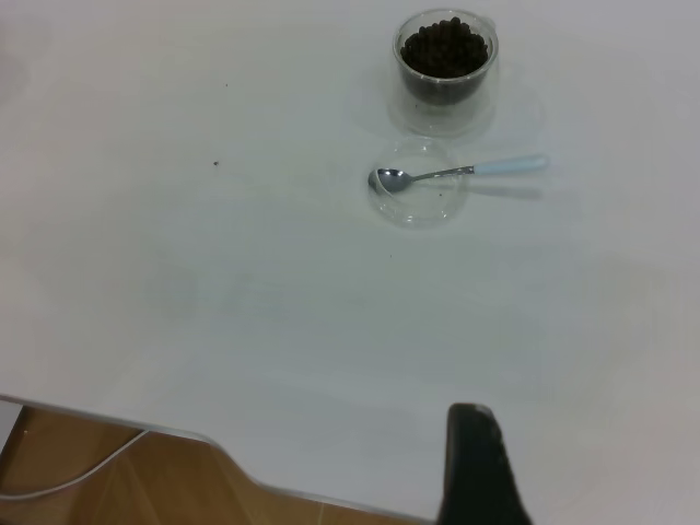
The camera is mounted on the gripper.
- Does the spot at pixel (640, 286) lie farther from the camera than the spot at pixel (79, 451)? (Y/N)
= N
- Does the spot at pixel (265, 441) lie farther from the camera than the spot at pixel (413, 50)? (Y/N)
= N
- Does the spot at pixel (606, 44) lie farther from the camera than the spot at pixel (191, 373)? (Y/N)
= Y
- What's the depth of the coffee cup located at (445, 66) in this frame, in centimeters? Round it. Number only.
= 56
